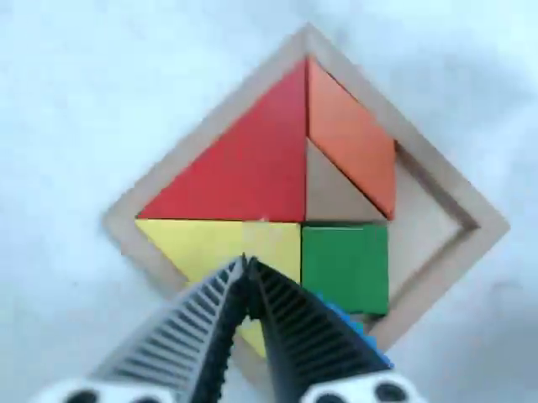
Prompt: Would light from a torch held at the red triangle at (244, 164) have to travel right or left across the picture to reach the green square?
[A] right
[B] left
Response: [A] right

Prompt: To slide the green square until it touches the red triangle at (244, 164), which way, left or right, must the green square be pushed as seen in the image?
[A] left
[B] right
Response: [A] left

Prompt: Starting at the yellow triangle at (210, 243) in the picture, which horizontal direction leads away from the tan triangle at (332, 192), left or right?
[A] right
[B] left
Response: [B] left

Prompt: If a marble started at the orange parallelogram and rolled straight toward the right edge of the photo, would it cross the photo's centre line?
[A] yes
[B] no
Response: [B] no

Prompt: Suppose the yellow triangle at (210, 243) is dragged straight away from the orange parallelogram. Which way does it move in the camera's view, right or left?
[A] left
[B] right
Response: [A] left

